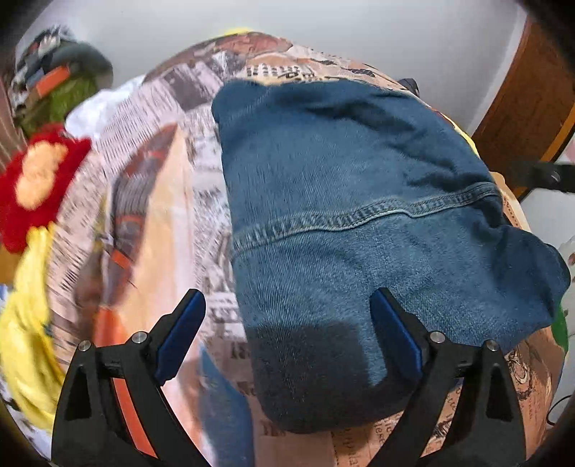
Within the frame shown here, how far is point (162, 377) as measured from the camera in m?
0.05

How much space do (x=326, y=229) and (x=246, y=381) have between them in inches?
5.21

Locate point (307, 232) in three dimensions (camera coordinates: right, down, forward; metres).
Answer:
(0.011, 0.000, 0.122)

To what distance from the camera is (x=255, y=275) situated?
0.12 m

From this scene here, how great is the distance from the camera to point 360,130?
0.16m

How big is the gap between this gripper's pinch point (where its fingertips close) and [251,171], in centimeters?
8.6

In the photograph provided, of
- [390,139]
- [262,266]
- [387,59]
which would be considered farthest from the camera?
[387,59]

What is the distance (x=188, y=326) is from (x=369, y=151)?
0.17 metres

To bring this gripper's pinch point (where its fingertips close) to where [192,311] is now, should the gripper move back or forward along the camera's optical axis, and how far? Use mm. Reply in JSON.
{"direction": "back", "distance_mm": 40}

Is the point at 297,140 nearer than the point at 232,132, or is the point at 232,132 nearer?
the point at 297,140

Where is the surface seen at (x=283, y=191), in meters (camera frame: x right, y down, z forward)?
(-0.003, -0.026, 0.139)

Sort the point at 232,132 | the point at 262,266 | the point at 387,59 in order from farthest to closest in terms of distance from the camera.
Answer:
the point at 387,59
the point at 232,132
the point at 262,266

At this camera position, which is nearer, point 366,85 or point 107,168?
point 366,85

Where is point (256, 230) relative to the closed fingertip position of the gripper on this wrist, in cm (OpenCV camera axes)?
(-1.9, -3.6, 0.1)

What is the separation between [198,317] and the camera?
0.10 metres

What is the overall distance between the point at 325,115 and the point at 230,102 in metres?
0.10

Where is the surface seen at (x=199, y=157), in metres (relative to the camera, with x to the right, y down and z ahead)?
(-0.108, -0.090, 0.243)

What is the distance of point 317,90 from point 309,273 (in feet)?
0.52

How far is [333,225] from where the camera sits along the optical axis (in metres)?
0.12

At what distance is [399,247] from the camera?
0.387 feet

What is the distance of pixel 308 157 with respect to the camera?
150 mm

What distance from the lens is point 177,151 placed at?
24.5 centimetres

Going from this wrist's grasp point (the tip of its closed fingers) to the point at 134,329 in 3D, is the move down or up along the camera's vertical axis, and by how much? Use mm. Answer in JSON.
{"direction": "down", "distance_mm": 63}

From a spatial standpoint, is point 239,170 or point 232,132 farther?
point 232,132

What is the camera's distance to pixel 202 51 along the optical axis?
390mm

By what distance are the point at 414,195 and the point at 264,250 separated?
0.11 m

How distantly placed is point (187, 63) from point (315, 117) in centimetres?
42.8
